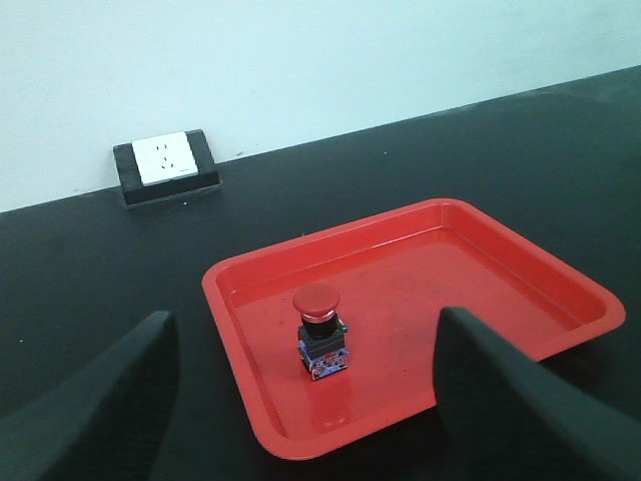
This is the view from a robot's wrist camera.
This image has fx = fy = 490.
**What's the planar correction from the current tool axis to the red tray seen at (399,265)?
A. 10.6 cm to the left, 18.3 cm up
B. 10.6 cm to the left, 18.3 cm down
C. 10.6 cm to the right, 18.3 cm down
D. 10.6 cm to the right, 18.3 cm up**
C. 10.6 cm to the right, 18.3 cm down

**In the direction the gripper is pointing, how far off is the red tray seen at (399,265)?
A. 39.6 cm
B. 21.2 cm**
A. 39.6 cm

